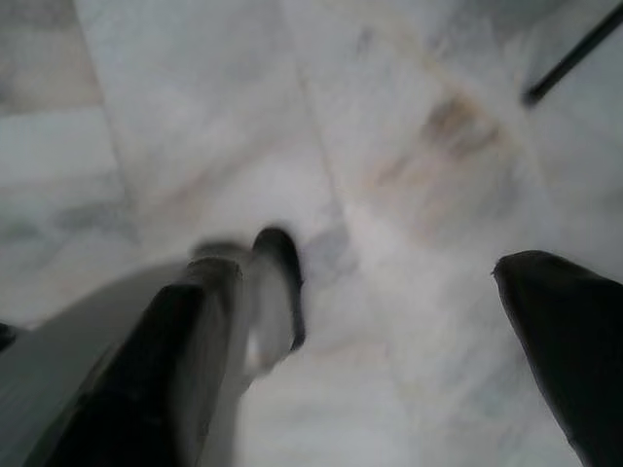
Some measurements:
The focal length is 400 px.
Please tell me the depth of the point at column 524, row 237 as seen from the camera.
About 0.617 metres
how far the point at column 135, row 103 from the point at column 100, row 242
About 0.234 metres
Estimate how far from the lens the point at column 482, row 130 is.
About 0.606 metres
distance camera the point at column 100, row 242
About 0.643 metres
Tell me the distance between the point at column 482, row 130 and the point at column 87, row 41.
About 0.641 metres
I want to know how far the point at column 87, row 41 is from the camera.
About 0.619 metres
